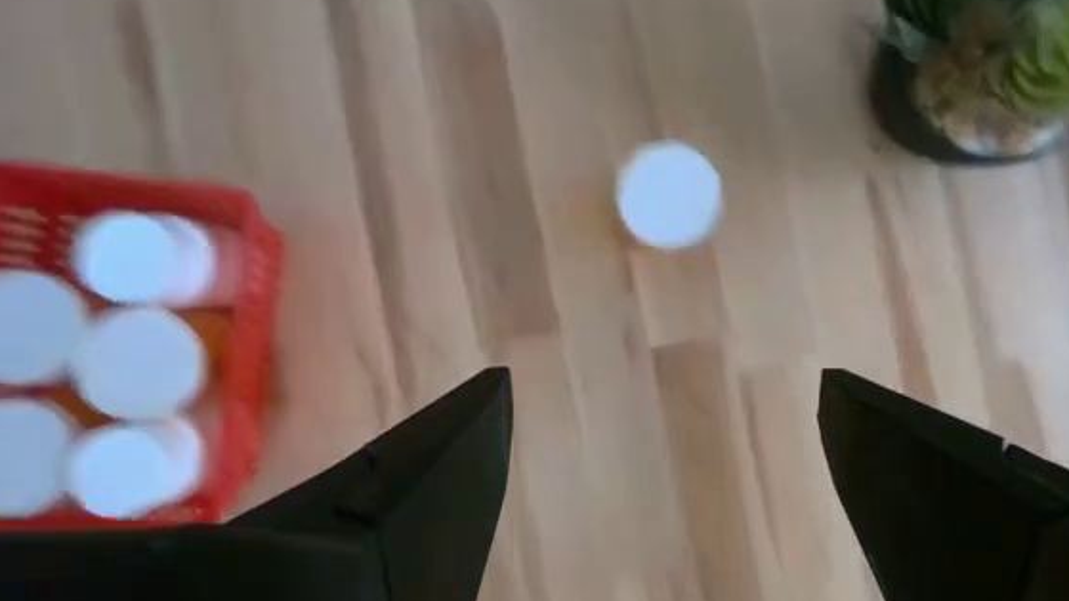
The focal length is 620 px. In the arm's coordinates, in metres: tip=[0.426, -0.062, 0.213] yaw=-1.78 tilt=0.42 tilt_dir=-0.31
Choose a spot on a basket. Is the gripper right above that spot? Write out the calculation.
Basket: at (46, 197)
Where the gripper would land: (618, 344)
Error right in the image ≈ -0.256 m
Error up in the image ≈ 0.067 m
Image right, in the arm's axes = (cos(yaw), sin(yaw)) = (cos(-1.78), sin(-1.78)) = (-0.208, -0.978)
Image up, in the arm's axes = (-sin(yaw), cos(yaw)) = (0.978, -0.208)
Move = error right · image right + error up · image up = -0.256 · (-0.208, -0.978) + 0.067 · (0.978, -0.208) = (0.119, 0.236) m
Goal = tip + move = (0.426, -0.062) + (0.119, 0.236) = (0.545, 0.174) m
Length of the move = √(0.119² + 0.236²) = 0.264 m
Lined up (within 0.02 m)? 0.264 ≥ 0.02, so no
